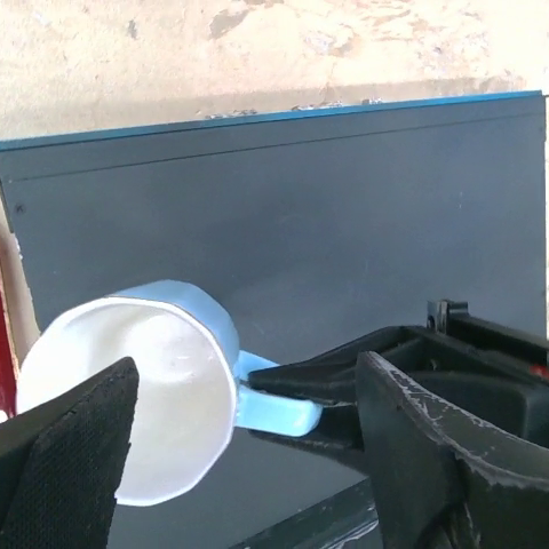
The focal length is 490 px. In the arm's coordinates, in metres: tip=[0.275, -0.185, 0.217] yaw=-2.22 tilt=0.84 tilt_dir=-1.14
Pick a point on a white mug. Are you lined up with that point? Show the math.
White mug: pixel (162, 340)
Spot straight below the gripper: (203, 334)
Error right in the image ~ -0.006 m
Error up in the image ~ -0.009 m
Image right, in the arm's axes = (cos(yaw), sin(yaw)) = (cos(-2.22), sin(-2.22)) = (-0.605, -0.797)
Image up, in the arm's axes = (-sin(yaw), cos(yaw)) = (0.797, -0.605)
Move = error right * image right + error up * image up = -0.006 * (-0.605, -0.797) + (-0.009) * (0.797, -0.605) = (-0.004, 0.010) m
Target = tip + move = (0.275, -0.185) + (-0.004, 0.010) = (0.271, -0.175) m
Length of the move = sqrt((-0.004)**2 + 0.010**2) = 0.011 m
Lined up (within 0.02 m)? 0.011 < 0.02, so yes
